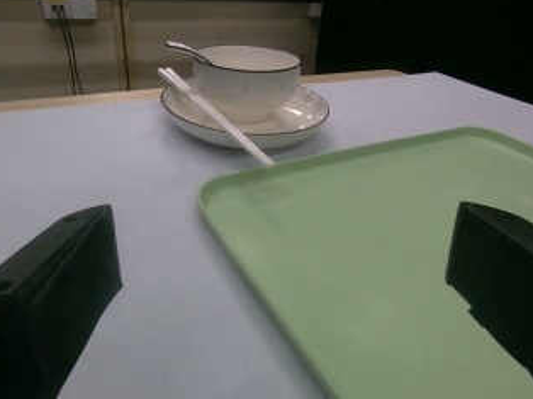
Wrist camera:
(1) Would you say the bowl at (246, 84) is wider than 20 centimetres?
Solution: no
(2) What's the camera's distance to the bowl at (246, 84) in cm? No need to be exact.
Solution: It's 35 centimetres away.
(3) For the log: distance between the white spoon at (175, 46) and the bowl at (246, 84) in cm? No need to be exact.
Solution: About 8 centimetres, straight-line.
